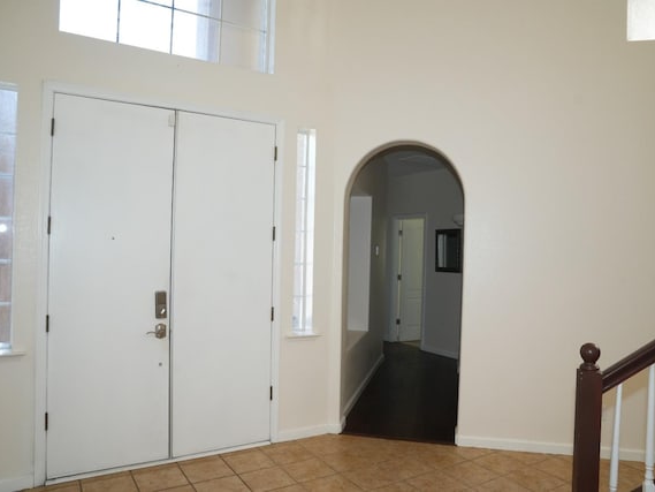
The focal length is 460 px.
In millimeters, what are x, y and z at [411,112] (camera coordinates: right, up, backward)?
(708, 1122, -3853)

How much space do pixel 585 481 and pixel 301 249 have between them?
2.57 meters

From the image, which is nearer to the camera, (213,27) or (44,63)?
(44,63)

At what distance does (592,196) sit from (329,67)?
2.38m

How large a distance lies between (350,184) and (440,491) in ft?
7.98

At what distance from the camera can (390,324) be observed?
8356 millimetres

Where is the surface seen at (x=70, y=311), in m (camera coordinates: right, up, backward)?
(-1.69, -0.43, -3.10)

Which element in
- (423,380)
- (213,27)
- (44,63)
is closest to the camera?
(44,63)

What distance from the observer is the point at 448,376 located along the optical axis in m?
5.91

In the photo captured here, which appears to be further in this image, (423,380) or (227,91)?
(423,380)

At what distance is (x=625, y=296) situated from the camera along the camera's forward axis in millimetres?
3513

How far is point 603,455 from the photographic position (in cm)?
351

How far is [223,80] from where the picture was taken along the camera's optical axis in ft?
11.6

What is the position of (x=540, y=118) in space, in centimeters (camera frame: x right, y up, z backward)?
(172, 103, -366)

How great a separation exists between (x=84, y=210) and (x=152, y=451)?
1.74 metres

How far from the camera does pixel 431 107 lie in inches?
151

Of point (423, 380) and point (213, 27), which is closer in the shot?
point (213, 27)

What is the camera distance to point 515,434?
12.0ft

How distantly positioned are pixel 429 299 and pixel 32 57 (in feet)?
19.8

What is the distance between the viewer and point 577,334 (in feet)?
11.7

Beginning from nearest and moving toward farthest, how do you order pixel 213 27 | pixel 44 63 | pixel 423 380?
1. pixel 44 63
2. pixel 213 27
3. pixel 423 380

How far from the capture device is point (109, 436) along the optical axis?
319 centimetres

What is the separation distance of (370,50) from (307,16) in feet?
1.91
